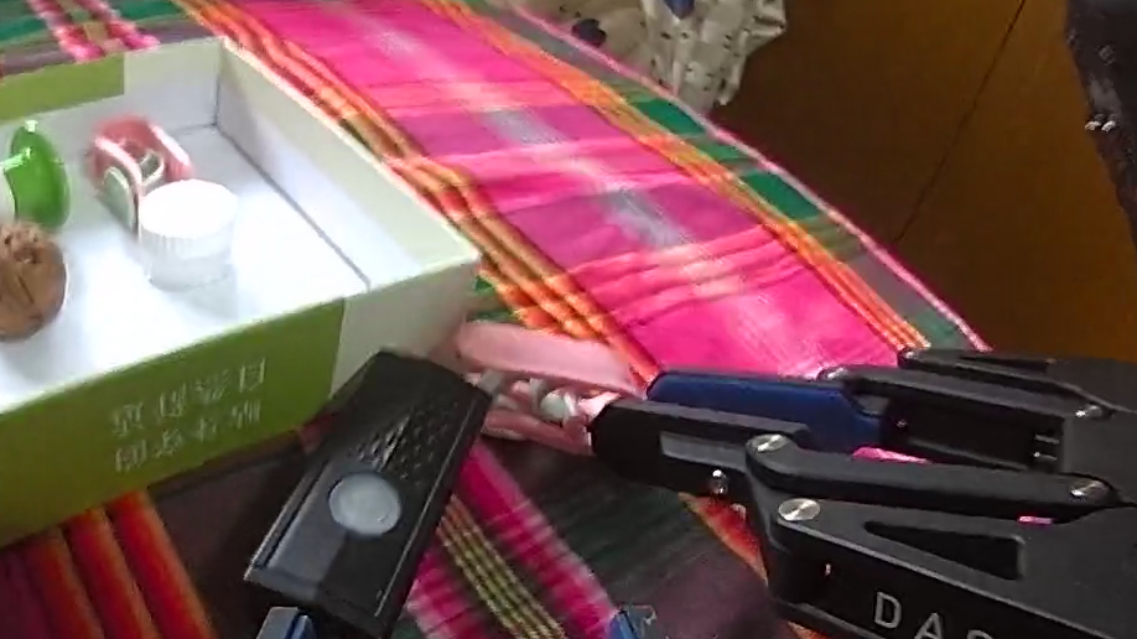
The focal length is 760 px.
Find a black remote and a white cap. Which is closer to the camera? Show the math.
Black remote: at (339, 554), depth ≈ 12.7 cm
White cap: at (188, 218), depth ≈ 18.3 cm
Comparison: 12.7 < 18.3
Closer: black remote
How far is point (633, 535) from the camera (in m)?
0.171
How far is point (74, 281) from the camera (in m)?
0.185
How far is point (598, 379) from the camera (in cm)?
16.9
